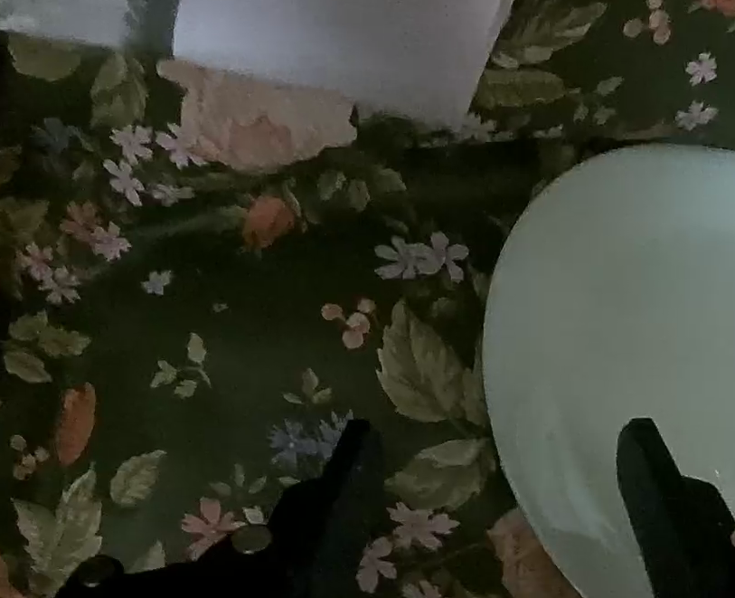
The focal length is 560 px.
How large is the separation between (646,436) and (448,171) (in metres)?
0.11

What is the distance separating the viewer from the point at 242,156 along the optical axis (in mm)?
148

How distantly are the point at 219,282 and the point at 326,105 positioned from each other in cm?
6.1

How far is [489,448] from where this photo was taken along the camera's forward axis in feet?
0.45

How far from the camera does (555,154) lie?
16.9 cm

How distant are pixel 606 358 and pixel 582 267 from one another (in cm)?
2.8

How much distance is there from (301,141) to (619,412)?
113 millimetres

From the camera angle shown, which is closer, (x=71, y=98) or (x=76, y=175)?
(x=71, y=98)

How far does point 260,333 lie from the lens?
0.15 metres

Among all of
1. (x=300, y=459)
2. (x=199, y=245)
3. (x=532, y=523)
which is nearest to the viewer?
(x=532, y=523)

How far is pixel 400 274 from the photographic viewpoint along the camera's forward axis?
163 millimetres

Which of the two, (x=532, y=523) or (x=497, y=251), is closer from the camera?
(x=532, y=523)

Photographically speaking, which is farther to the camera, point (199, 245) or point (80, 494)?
point (199, 245)

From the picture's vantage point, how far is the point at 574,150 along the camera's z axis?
0.17 meters

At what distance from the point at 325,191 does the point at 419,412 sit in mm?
77

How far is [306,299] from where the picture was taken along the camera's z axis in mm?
159

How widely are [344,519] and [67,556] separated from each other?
8.7 cm

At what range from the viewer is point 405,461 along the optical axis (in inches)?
5.33

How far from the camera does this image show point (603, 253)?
157 millimetres

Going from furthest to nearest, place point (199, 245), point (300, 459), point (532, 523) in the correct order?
point (199, 245), point (300, 459), point (532, 523)

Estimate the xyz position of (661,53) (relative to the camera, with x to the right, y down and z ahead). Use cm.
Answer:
(7.7, -6.8, 12.5)

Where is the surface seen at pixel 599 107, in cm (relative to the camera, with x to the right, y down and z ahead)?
(6.4, -5.5, 14.0)

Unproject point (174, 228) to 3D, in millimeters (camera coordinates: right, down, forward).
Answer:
(-63, -22, 170)
